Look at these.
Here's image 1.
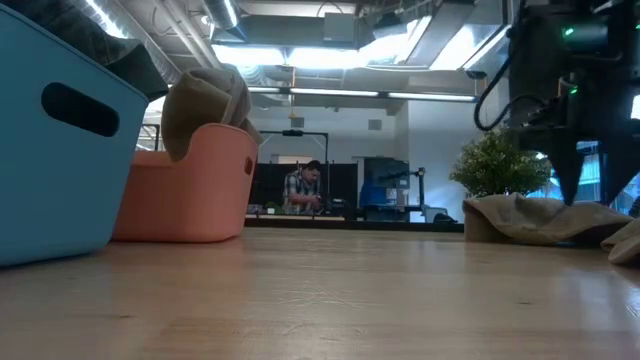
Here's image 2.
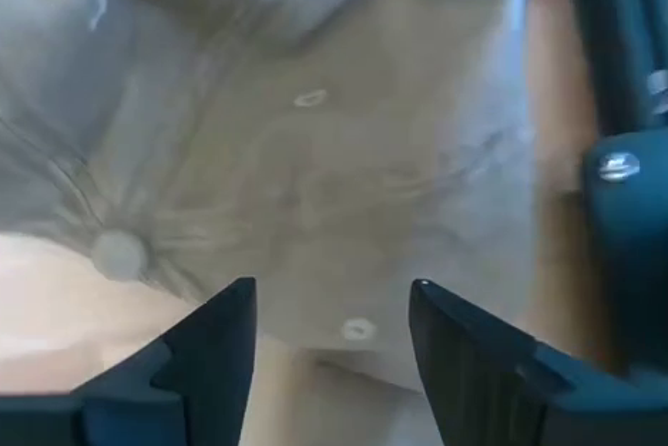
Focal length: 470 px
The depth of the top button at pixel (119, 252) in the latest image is 13.6cm.
